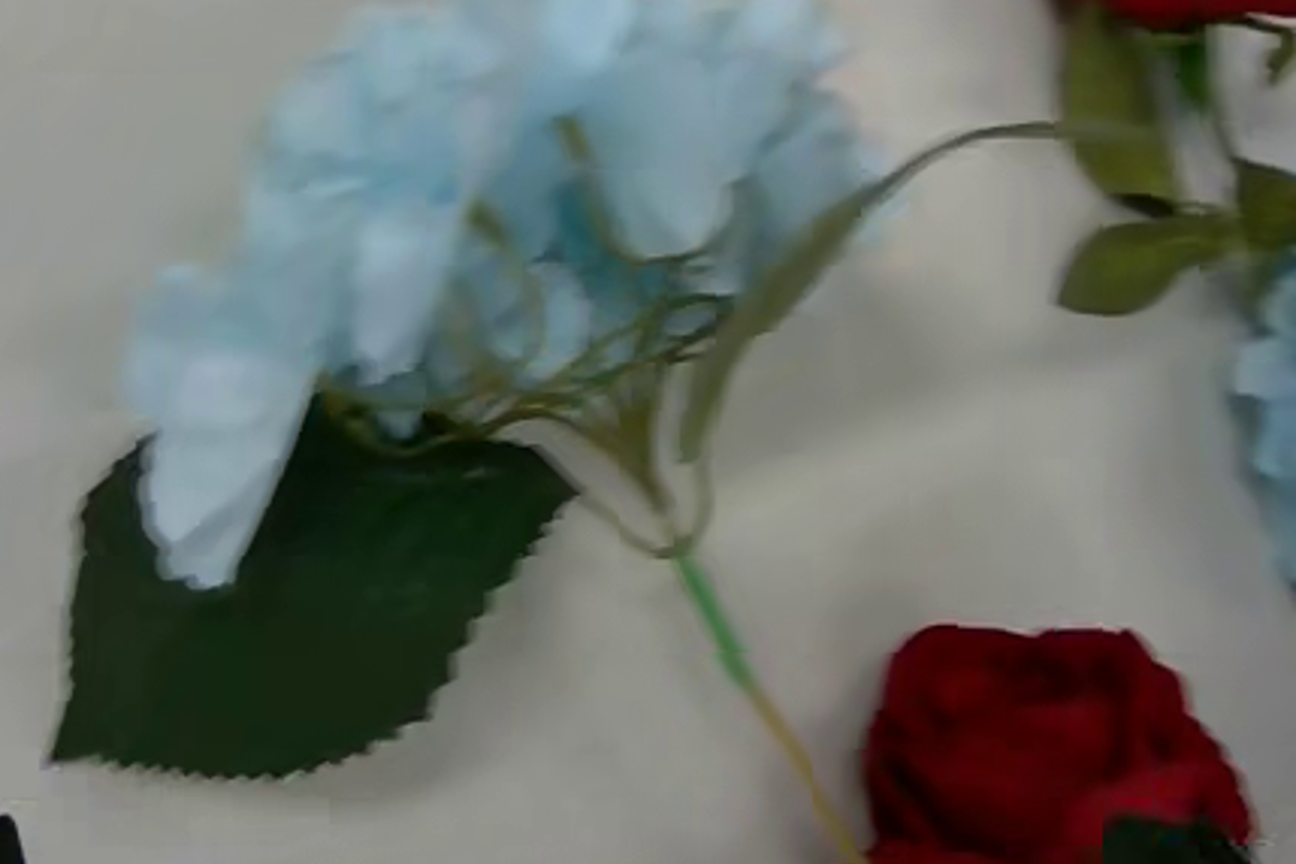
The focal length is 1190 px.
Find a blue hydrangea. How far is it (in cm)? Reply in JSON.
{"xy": [548, 167], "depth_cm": 20.9}
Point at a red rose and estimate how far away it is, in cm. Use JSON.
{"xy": [992, 793], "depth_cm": 22.9}
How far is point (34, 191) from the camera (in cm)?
23.9
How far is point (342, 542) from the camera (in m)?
0.203
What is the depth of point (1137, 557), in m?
0.322
